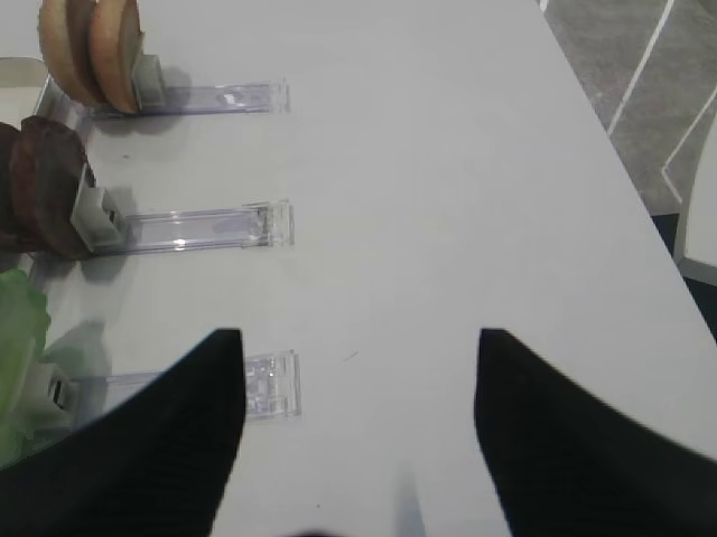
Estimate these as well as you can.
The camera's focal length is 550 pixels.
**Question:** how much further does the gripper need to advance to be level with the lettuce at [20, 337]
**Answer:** 5.5 in

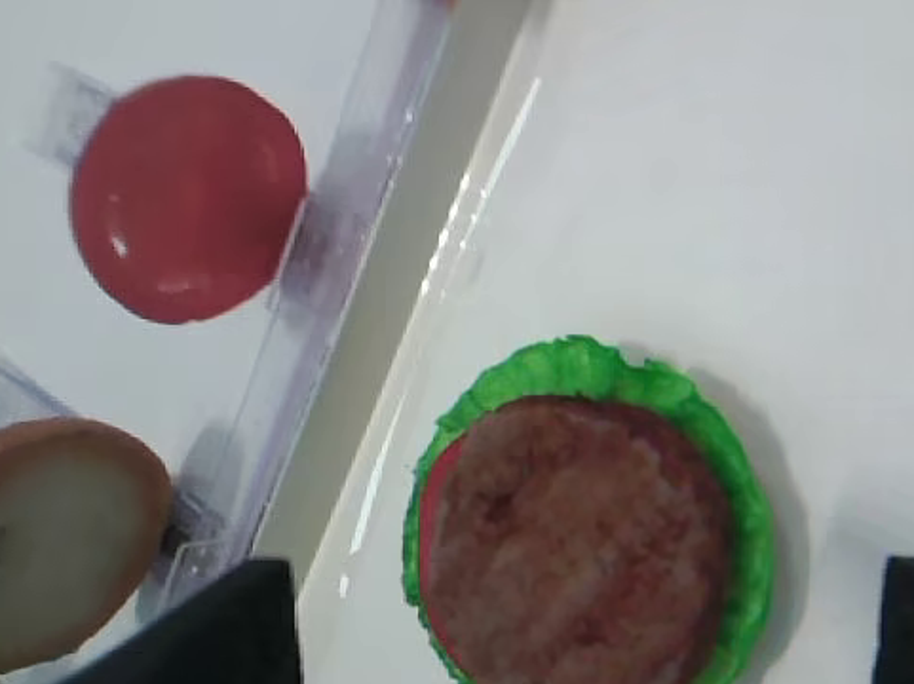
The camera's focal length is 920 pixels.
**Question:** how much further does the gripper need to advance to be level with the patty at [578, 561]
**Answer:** 4.3 in

